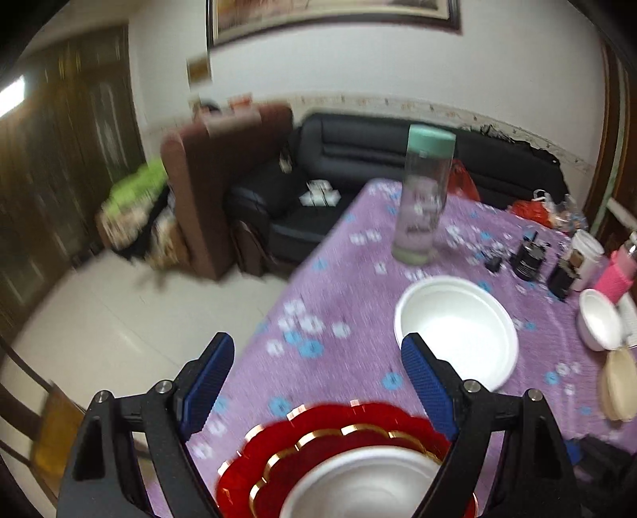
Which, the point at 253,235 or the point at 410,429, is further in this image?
the point at 253,235

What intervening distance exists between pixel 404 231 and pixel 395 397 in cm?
23.0

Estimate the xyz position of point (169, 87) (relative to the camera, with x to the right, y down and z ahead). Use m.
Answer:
(-1.511, -1.839, 1.628)

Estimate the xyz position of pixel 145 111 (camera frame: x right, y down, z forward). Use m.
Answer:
(-2.024, -1.841, 1.886)

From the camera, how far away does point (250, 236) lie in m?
1.279

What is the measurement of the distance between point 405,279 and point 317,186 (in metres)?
1.145

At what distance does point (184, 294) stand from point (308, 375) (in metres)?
1.409

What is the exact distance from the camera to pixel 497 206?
108.8cm

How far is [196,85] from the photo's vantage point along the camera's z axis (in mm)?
1566

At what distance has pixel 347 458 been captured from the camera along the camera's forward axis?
138mm

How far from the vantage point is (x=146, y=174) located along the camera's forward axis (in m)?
1.670

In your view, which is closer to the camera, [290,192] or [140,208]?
[290,192]

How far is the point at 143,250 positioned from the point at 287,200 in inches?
39.41

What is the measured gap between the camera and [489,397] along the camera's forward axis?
0.198 ft

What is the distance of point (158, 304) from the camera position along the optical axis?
131.2 cm

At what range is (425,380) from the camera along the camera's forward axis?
0.083 meters

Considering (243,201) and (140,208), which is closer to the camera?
(243,201)
